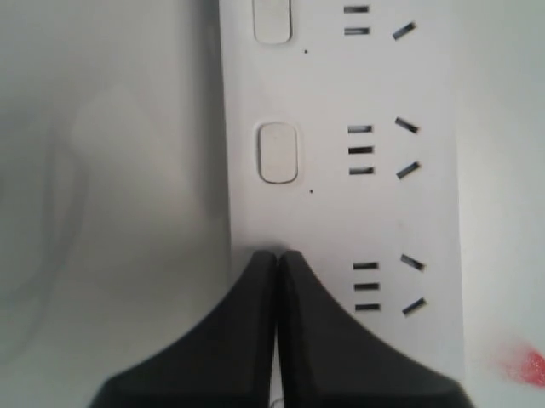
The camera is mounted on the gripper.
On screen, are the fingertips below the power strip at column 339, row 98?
yes
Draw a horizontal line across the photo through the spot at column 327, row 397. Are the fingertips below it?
no
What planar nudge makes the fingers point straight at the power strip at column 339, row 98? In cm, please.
1.9 centimeters to the right / 5.4 centimeters up
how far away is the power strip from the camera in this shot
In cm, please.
12.8 centimeters
